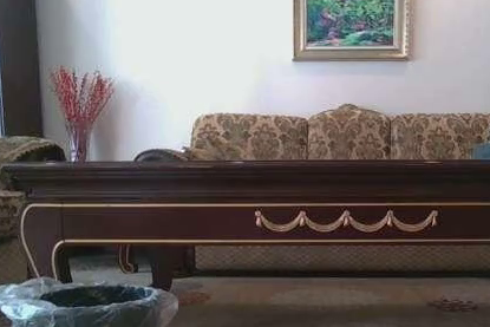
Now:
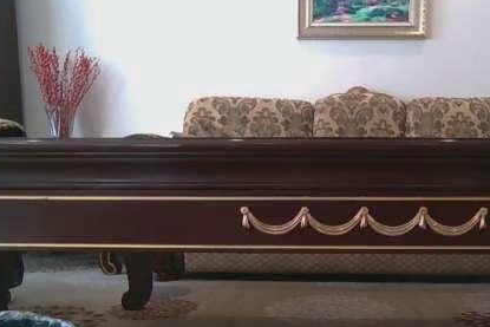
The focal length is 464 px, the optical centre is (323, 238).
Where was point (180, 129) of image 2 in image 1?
[188, 143]
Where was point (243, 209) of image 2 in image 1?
[257, 213]
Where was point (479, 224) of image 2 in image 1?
[432, 223]
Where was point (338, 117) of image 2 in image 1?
[330, 132]
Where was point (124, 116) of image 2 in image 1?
[136, 129]
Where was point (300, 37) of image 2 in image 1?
[295, 59]
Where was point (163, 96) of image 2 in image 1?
[171, 112]
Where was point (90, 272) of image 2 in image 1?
[109, 271]
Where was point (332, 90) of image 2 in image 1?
[324, 106]
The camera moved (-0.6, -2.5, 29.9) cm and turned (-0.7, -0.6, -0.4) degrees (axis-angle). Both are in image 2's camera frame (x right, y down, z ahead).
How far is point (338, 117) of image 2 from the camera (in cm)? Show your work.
In image 1: (330, 132)
Lens distortion: small
With the camera's turn undone = (330, 132) rotated by (0.7, 0.6, 0.4) degrees = (336, 126)
Parallax in y = 126 - 117 = 9 px, too small to triangulate
Depth by eye ≈ 263.5 cm
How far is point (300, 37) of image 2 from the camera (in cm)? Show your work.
In image 1: (295, 59)
Lens distortion: small
With the camera's turn undone = (295, 59) rotated by (0.7, 0.6, 0.4) degrees = (301, 52)
Parallax in y = 52 - 37 = 15 px
Pixels from centre = 52 - 238 = -186 px
Depth = (focal length · move down - pixels from centre · move ahead) / parallax = (464 · (-2.5) - (-186) · 29.9) / 15 = (-1160 - (-5561.4)) / 15 = 4401.4 / 15 = 293.4 cm
